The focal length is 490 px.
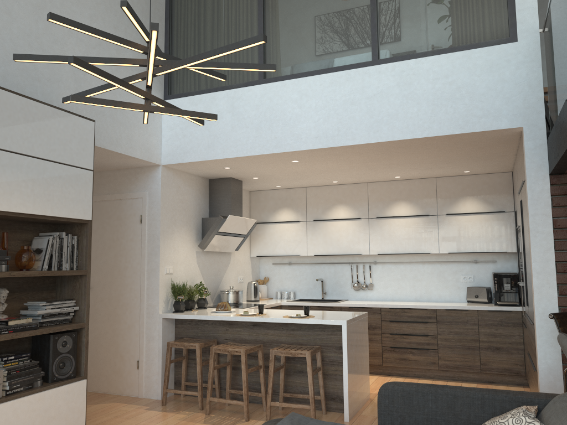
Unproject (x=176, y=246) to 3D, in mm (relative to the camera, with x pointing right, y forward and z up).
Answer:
(-1172, 5369, -372)

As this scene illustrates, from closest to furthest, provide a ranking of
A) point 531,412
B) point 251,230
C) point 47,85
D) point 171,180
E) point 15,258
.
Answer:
1. point 531,412
2. point 15,258
3. point 47,85
4. point 171,180
5. point 251,230

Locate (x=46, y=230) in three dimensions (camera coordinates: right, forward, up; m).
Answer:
(-1.83, 3.79, -0.14)

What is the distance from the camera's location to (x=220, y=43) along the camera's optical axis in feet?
16.7

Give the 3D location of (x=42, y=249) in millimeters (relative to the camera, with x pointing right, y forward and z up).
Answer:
(-1729, 3529, -265)

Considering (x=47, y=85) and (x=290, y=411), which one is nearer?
(x=47, y=85)

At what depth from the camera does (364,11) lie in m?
4.52

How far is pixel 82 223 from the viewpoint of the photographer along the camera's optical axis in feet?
12.4

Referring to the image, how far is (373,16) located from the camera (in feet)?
14.6

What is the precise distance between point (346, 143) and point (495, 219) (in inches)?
97.7

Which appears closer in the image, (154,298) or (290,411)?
(290,411)

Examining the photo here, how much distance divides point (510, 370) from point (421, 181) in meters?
2.39

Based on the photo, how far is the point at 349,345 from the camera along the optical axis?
4.31 m

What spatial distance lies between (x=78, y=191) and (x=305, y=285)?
397 centimetres

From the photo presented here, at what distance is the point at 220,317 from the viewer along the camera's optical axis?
475cm

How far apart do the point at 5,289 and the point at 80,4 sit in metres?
2.51

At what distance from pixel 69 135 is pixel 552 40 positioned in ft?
11.7

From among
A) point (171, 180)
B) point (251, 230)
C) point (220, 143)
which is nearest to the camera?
point (220, 143)

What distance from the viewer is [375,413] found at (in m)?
4.42

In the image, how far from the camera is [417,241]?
20.1 ft

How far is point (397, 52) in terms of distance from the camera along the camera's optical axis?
436cm

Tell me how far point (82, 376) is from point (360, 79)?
335cm

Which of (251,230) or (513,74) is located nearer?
(513,74)
